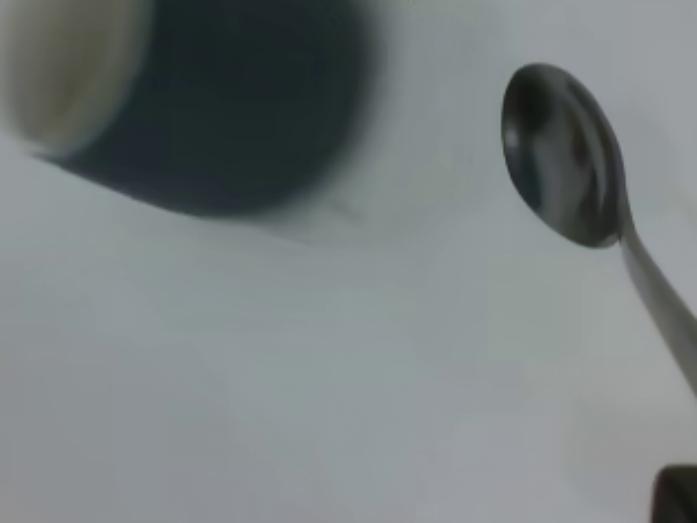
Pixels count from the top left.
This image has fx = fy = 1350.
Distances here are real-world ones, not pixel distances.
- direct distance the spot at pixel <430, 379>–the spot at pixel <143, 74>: 11.7 cm
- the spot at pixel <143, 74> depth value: 35.3 cm
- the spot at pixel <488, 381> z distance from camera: 36.8 cm
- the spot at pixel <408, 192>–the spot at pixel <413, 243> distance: 1.5 cm
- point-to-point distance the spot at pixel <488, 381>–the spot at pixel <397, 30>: 11.1 cm
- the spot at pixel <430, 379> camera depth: 38.3 cm
